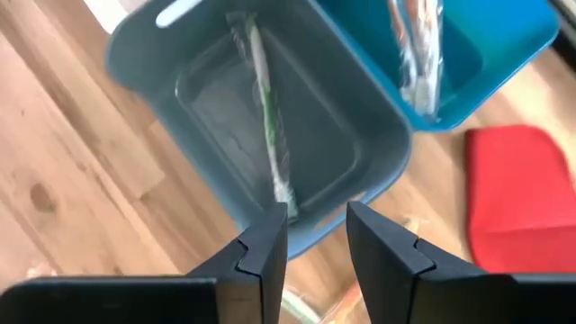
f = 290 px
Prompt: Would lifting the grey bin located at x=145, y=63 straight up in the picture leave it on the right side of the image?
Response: no

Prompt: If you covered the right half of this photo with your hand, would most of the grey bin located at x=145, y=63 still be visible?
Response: yes

